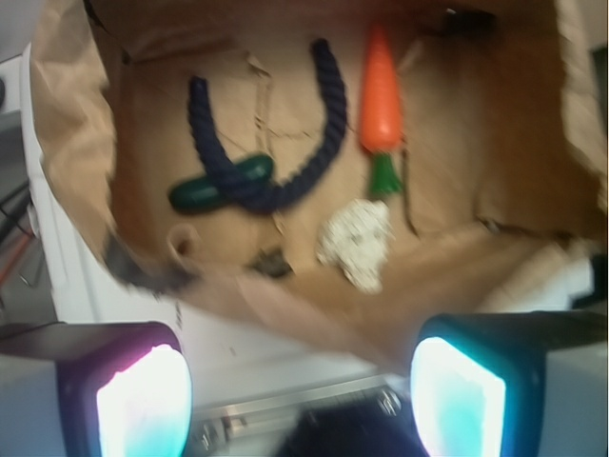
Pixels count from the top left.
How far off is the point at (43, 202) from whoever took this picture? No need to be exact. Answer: 0.23 m.
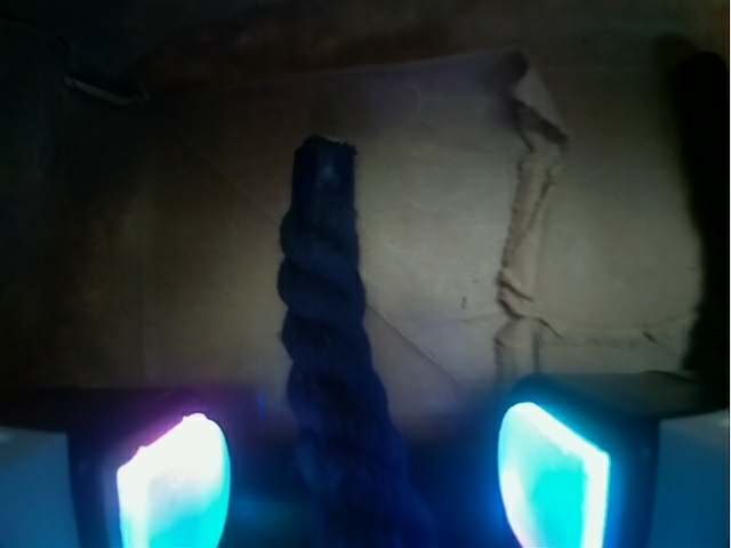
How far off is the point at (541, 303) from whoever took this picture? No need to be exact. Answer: 0.09 m.
